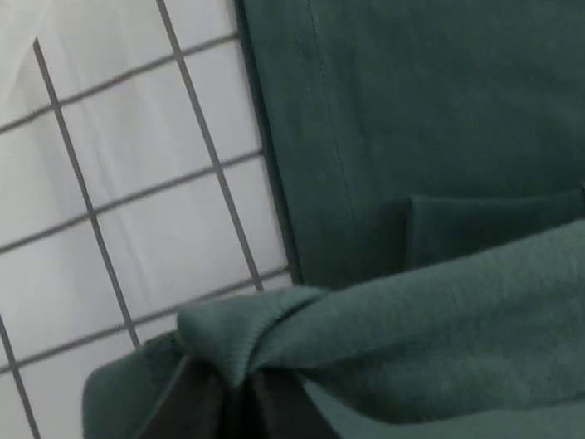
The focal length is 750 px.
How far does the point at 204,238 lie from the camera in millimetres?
255

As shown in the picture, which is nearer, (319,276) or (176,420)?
(176,420)

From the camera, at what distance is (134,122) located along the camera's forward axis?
0.257 m

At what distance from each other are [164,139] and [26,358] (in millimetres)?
92

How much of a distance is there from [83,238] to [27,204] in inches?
0.94

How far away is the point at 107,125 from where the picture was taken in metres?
0.257

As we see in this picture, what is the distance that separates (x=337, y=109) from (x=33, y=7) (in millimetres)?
107

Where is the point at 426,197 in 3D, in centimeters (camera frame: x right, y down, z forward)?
(4.4, -0.7, 25.2)

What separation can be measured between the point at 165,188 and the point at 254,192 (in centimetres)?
3.1

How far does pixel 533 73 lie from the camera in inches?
9.84

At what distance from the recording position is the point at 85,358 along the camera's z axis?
25.7cm

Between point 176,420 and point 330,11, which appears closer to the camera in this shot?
point 176,420

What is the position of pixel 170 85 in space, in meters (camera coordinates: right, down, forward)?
(-0.042, -0.046, 0.257)

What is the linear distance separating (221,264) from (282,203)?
0.029 meters

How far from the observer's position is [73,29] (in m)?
0.259

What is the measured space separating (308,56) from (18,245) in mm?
121

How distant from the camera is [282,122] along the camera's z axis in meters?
0.255

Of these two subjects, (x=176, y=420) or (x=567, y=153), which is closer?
(x=176, y=420)

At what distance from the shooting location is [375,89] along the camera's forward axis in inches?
9.98

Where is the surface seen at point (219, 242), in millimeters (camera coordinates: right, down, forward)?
(-25, 8, 255)

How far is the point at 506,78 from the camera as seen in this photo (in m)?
0.250
